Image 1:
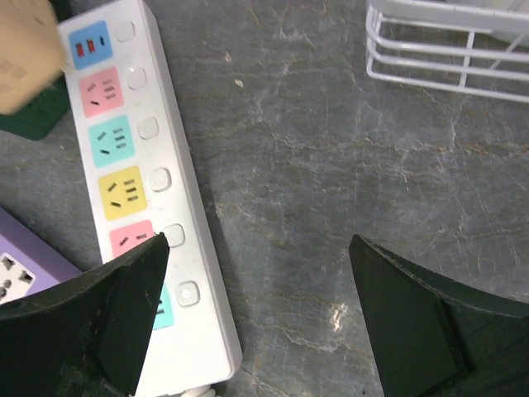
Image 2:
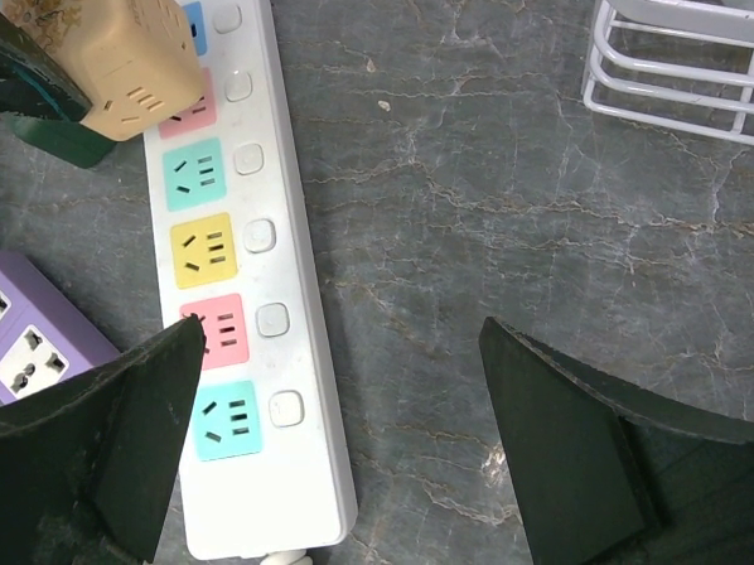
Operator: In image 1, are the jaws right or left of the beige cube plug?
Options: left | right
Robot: right
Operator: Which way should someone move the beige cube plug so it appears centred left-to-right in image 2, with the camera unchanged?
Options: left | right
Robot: right
